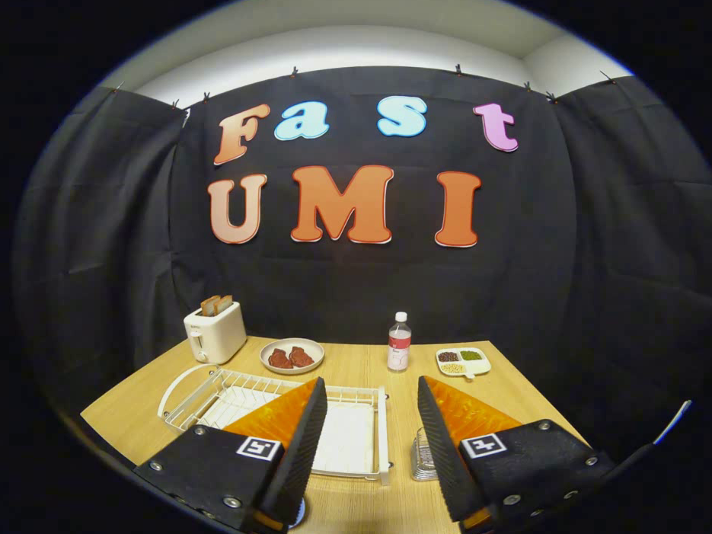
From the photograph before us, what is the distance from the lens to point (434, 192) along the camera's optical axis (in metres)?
0.742

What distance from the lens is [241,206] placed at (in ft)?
2.720

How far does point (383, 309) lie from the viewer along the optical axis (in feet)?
2.670

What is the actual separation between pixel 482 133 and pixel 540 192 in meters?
0.320

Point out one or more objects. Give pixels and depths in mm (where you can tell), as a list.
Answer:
- white toaster (215,331): 559 mm
- small metal mesh basket (421,455)
- light wooden table (362,368): 614 mm
- clear plastic bottle (398,343)
- white wire dish rack (233,391)

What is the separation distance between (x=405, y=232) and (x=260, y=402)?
67.5cm

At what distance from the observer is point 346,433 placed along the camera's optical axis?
0.356 metres

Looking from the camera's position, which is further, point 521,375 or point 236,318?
point 236,318

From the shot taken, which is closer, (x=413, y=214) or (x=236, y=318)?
(x=236, y=318)

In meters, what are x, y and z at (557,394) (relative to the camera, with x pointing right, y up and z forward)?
(0.813, -0.587, 0.624)

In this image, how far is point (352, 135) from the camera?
0.754 metres

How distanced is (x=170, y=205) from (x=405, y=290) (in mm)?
999

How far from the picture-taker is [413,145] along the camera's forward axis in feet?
2.404

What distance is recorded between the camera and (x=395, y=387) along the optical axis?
1.705ft

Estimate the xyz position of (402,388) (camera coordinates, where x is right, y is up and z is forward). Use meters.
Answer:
(0.107, -0.327, 0.517)

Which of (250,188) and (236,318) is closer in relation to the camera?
(236,318)

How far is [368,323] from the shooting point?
0.826 metres

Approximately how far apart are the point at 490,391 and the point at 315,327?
2.015 ft
